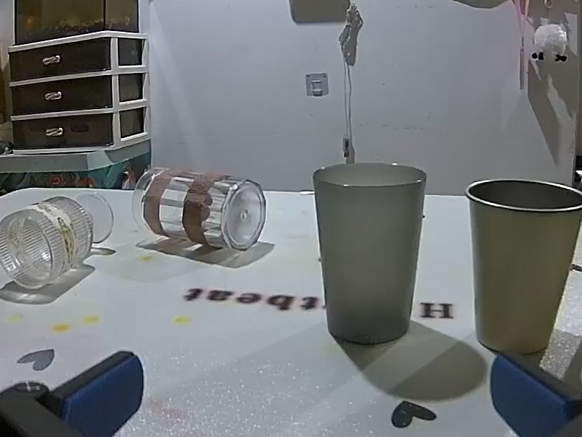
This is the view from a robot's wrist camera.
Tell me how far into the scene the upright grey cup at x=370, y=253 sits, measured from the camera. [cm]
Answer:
Approximately 34.5 centimeters
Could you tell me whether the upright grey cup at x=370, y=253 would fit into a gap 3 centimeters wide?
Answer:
No
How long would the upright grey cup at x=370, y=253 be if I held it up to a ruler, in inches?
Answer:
Approximately 5.1 inches
